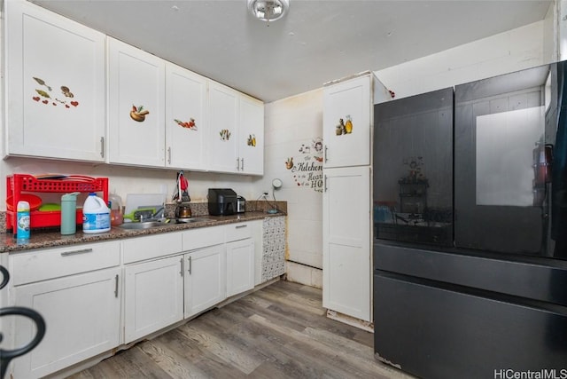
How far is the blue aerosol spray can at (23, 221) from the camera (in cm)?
148.4
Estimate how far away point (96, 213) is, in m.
1.708
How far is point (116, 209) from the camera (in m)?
2.133
